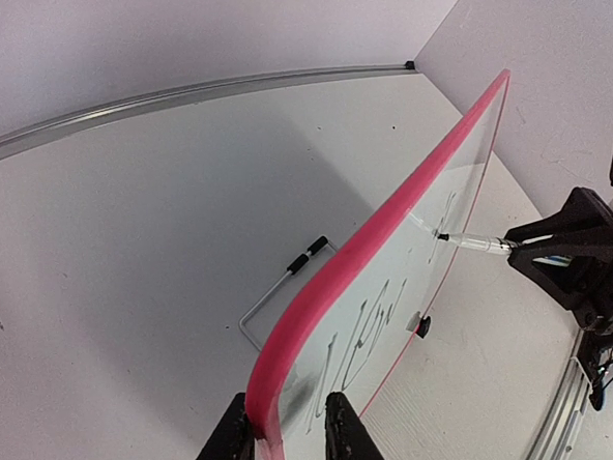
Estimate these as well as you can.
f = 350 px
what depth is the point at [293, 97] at Looks like 55.5 cm.
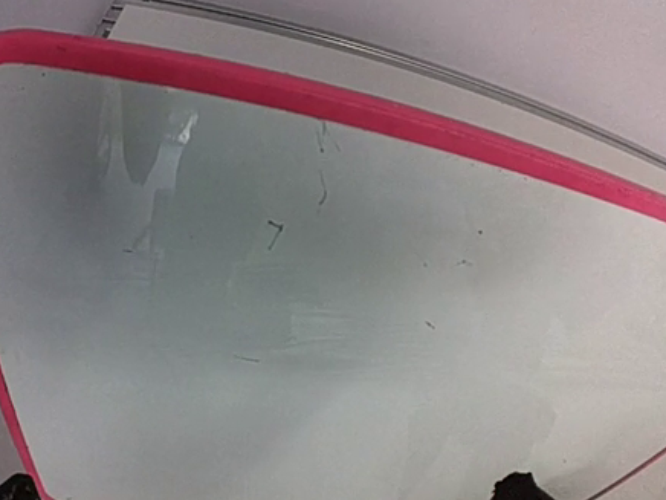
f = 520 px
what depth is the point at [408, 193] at Looks like 11.5 cm.
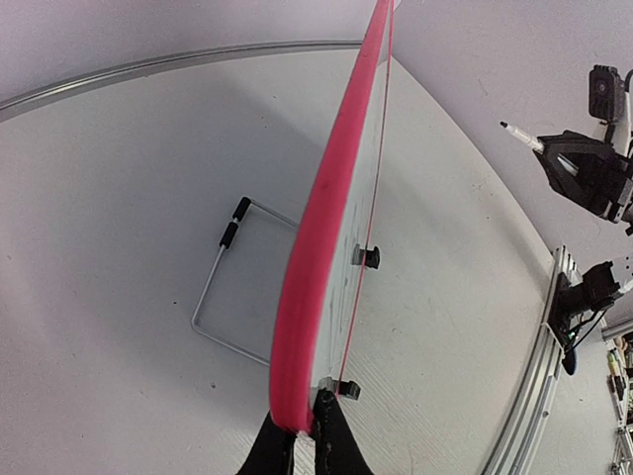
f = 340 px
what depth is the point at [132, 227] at Looks like 29.8 cm.
